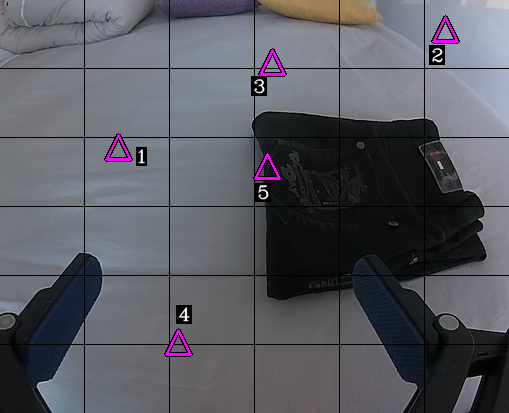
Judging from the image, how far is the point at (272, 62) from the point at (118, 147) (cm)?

41.6 cm

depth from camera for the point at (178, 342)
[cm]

24.5 cm

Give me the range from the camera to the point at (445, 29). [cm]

146.8 cm

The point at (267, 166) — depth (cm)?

37.8 cm

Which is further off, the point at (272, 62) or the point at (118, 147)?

the point at (272, 62)

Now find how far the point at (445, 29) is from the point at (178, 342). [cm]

218.6 cm

